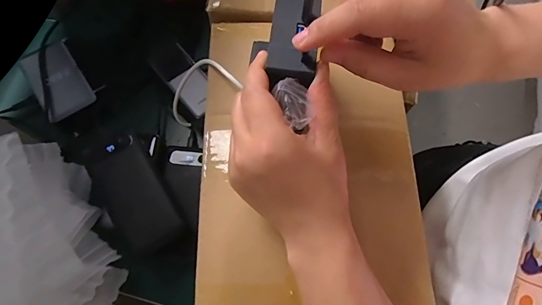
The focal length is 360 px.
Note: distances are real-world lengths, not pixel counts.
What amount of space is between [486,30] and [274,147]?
0.477 feet

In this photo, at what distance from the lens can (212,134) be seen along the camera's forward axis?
11.82 inches

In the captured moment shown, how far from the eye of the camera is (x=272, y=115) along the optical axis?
0.208 metres

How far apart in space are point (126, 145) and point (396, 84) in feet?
1.129

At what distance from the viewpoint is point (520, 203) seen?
257mm

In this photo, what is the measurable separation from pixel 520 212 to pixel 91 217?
0.433 m

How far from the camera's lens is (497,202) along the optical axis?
0.275 metres

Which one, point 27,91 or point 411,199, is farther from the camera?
point 27,91

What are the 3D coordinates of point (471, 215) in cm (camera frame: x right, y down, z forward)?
(16.7, 5.2, 29.8)

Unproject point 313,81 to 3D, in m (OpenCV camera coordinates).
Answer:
(0.027, -0.045, 0.227)

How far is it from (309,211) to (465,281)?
0.523 ft

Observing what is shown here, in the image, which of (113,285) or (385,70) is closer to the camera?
(385,70)

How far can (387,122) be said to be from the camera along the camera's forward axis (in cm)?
31.5

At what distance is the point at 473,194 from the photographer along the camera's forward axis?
12.04 inches

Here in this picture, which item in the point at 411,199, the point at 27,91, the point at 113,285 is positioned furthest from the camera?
the point at 27,91

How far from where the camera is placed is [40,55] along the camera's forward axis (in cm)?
51.9

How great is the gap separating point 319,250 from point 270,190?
0.160 ft

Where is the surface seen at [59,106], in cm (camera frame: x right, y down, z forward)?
(-29.4, -6.4, 49.8)

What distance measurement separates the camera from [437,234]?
1.126 ft

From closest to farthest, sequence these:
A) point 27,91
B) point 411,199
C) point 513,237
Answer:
point 513,237
point 411,199
point 27,91

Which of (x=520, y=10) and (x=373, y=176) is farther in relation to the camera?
(x=373, y=176)

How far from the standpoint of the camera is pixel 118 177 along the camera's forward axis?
43.4 cm

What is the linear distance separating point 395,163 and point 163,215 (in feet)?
0.904
